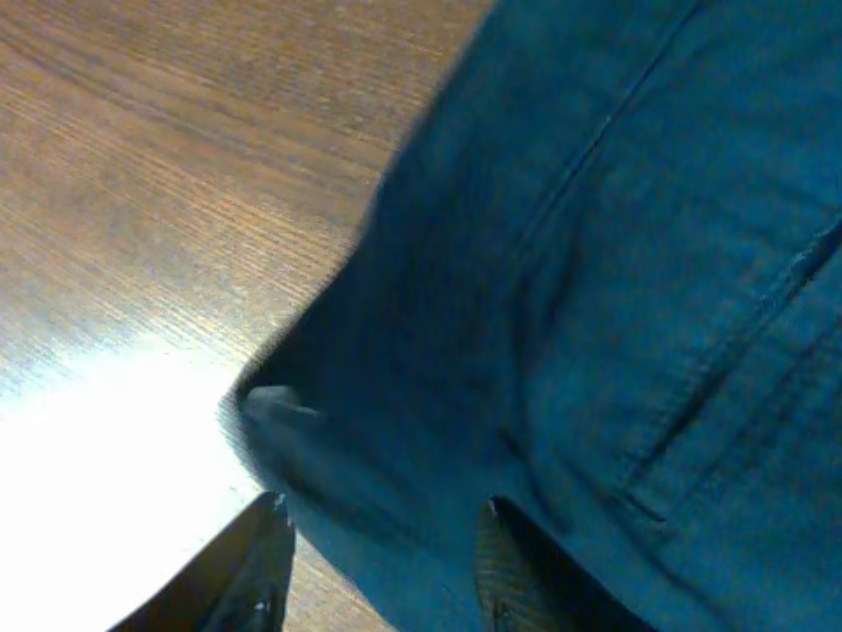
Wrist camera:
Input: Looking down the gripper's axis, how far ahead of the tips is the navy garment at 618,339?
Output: About 7.8 centimeters along the axis.
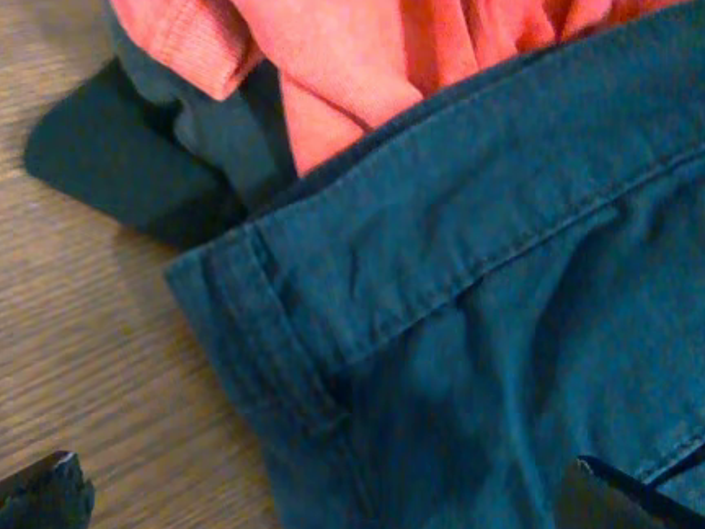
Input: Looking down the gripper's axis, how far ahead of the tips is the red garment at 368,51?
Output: About 7.3 centimeters along the axis.
